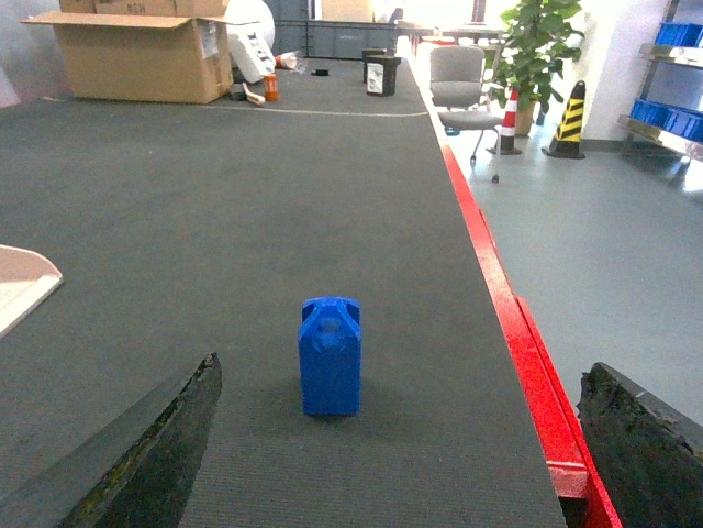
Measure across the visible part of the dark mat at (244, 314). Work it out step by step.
Real span ≈ 49.3 cm
Edge pixels: (33, 314), (494, 314)
Apparent span = 494 − 33 = 461 px
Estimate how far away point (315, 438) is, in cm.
33.3
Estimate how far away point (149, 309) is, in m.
0.47
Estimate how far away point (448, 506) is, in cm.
28.9
